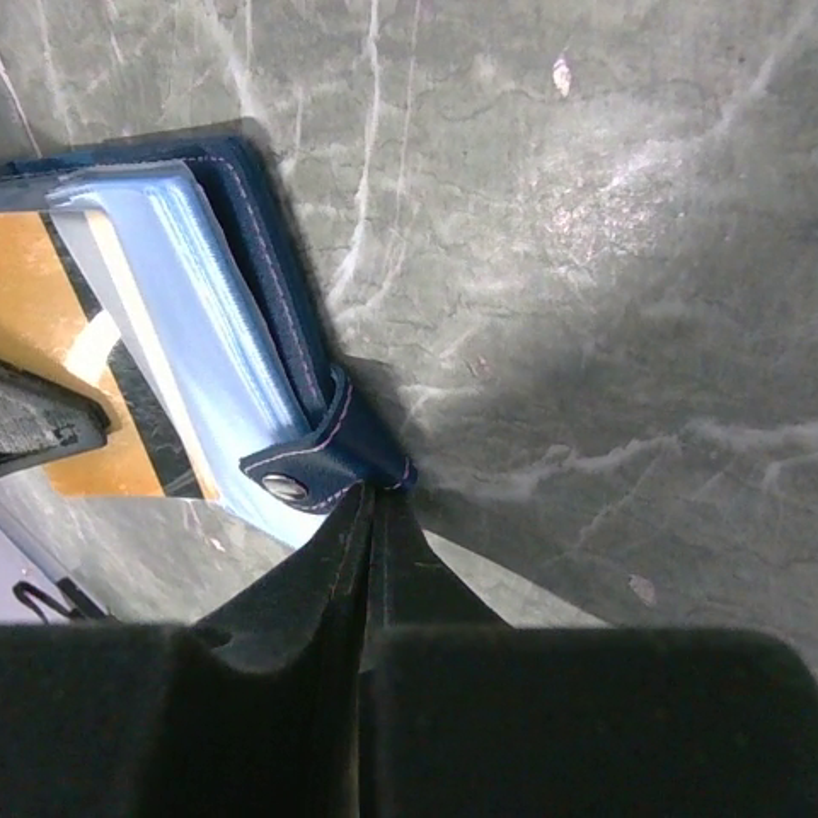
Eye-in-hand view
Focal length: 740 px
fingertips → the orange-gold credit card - 10 cm.
